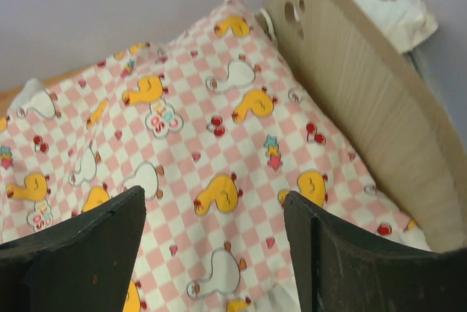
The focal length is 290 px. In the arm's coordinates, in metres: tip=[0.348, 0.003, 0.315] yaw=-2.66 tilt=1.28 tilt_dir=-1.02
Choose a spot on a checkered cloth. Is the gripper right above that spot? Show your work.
Checkered cloth: at (187, 119)
Spot straight below the gripper: (253, 230)
Offset right in the picture: about -0.061 m
Offset up in the picture: about 0.111 m
Picture right, in the arm's axes = (cos(yaw), sin(yaw)) = (cos(-2.66), sin(-2.66)) = (-0.886, -0.463)
Picture up, in the arm's axes = (-sin(yaw), cos(yaw)) = (0.463, -0.886)
Move = offset right * picture right + offset up * picture up = -0.061 * (-0.886, -0.463) + 0.111 * (0.463, -0.886) = (0.105, -0.070) m
Target = tip + move = (0.348, 0.003) + (0.105, -0.070) = (0.453, -0.067) m
Distance to move = sqrt(0.105^2 + (-0.070)^2) = 0.126 m
Lined up (within 0.02 m)? 0.126 >= 0.02, so no
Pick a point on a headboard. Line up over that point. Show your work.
Headboard: at (368, 90)
Spot straight below the gripper: (253, 230)
Offset right in the picture: about 0.107 m
Offset up in the picture: about 0.100 m
Picture right, in the arm's axes = (cos(yaw), sin(yaw)) = (cos(-2.66), sin(-2.66)) = (-0.886, -0.463)
Picture up, in the arm's axes = (-sin(yaw), cos(yaw)) = (0.463, -0.886)
Move = offset right * picture right + offset up * picture up = 0.107 * (-0.886, -0.463) + 0.100 * (0.463, -0.886) = (-0.049, -0.138) m
Target = tip + move = (0.348, 0.003) + (-0.049, -0.138) = (0.299, -0.135) m
Distance to move = sqrt((-0.049)^2 + (-0.138)^2) = 0.146 m
Lined up to begin with (within 0.02 m)? 0.146 >= 0.02, so no
